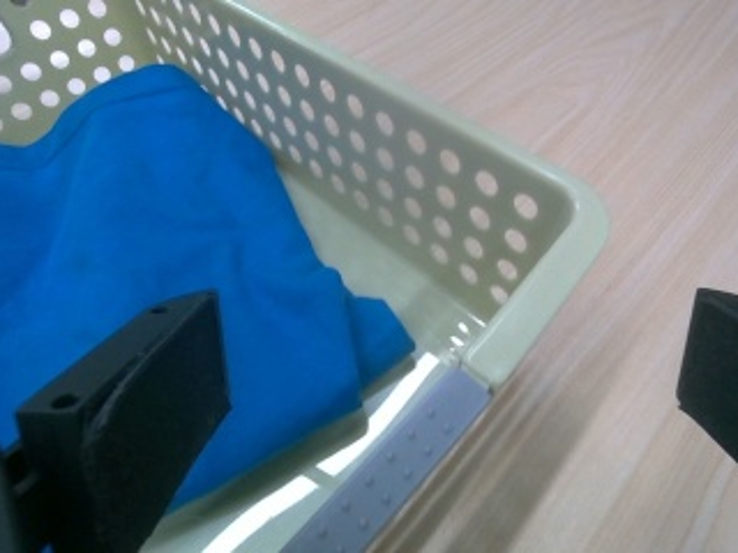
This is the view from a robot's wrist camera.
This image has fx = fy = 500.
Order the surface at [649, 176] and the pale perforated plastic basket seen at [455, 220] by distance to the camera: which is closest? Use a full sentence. When the surface at [649, 176] and the pale perforated plastic basket seen at [455, 220] are compared by distance to the camera, the closer is the pale perforated plastic basket seen at [455, 220].
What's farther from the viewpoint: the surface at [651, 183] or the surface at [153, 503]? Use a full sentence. Comparing the surface at [153, 503] and the surface at [651, 183], the more distant object is the surface at [651, 183].
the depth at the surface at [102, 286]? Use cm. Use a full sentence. From the viewpoint of this photo, the surface at [102, 286] is 20.0 cm away.
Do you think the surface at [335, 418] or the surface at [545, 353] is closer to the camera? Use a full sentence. Of the surface at [335, 418] and the surface at [545, 353], the one in front from the camera's view is the surface at [335, 418].
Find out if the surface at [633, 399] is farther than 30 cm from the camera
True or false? false
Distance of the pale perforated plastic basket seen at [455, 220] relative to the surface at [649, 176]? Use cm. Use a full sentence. As the crow flies, the surface at [649, 176] to the pale perforated plastic basket seen at [455, 220] is 13.7 cm.
